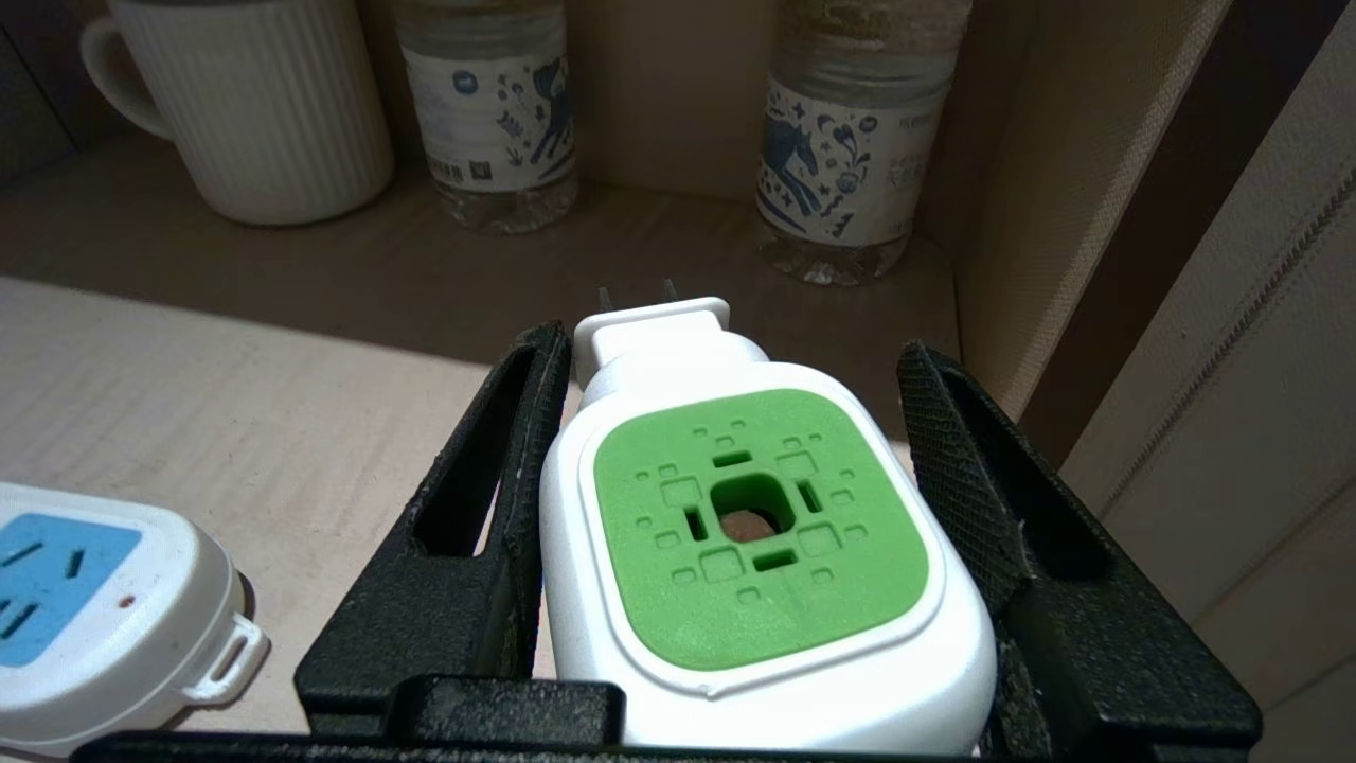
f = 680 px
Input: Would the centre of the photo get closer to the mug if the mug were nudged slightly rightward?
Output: yes
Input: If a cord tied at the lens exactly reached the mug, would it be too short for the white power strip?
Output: no
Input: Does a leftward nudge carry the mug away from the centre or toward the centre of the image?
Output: away from the centre
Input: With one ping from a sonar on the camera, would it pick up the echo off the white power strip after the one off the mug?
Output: no
